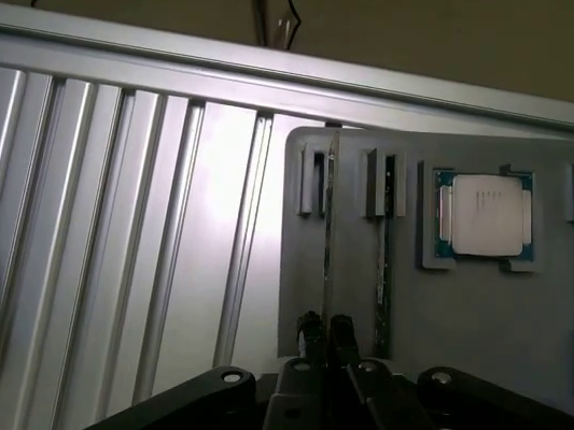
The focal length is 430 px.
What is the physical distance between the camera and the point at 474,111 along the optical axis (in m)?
0.253

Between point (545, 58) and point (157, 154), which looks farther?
point (545, 58)

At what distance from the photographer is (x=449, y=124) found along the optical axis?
25.3 centimetres

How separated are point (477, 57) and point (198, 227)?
117.4 cm

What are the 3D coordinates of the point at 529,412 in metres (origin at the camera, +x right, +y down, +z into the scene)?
(0.049, 0.040, 0.086)

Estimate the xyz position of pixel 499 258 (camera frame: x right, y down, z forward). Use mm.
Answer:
(118, 24, 234)

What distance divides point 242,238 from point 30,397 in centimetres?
14.4

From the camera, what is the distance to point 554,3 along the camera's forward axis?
1181 mm

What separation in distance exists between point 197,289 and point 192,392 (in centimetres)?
15.0

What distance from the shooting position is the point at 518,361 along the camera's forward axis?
23.5 cm

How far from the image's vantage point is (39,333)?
9.19 inches

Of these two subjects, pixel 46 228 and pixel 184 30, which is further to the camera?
pixel 184 30

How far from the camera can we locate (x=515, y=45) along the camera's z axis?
1.165 meters

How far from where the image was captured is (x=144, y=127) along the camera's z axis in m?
0.245

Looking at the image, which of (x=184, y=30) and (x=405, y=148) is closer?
(x=405, y=148)

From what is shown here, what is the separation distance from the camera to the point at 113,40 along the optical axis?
245 millimetres

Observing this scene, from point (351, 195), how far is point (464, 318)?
93 millimetres

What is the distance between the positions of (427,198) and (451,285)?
51 mm

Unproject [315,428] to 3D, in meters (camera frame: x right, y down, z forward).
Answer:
(0.005, 0.040, 0.080)

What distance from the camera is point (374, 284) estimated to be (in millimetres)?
235
